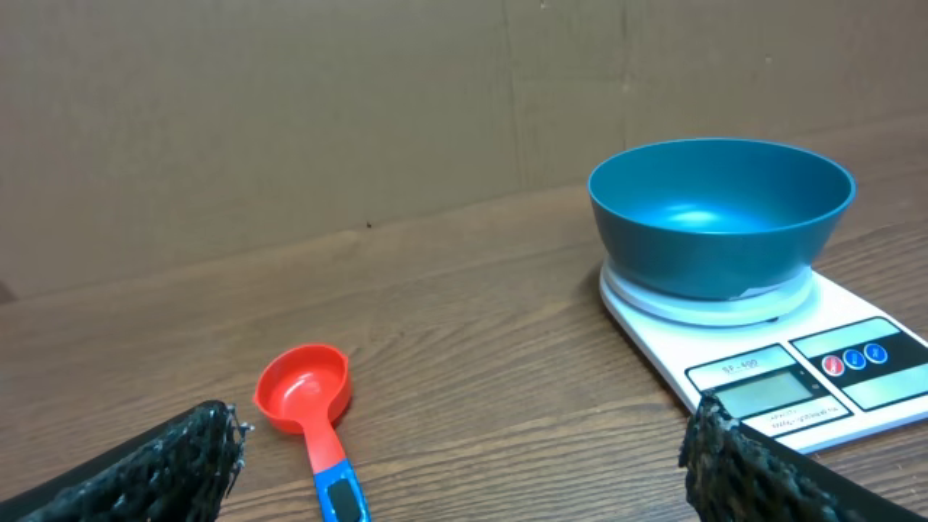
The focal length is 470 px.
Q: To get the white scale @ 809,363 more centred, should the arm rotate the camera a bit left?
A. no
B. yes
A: A
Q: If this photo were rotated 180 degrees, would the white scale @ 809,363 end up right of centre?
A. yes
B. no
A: B
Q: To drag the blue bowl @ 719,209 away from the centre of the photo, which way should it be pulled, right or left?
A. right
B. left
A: A
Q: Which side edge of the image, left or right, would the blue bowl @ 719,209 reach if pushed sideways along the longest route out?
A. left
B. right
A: A
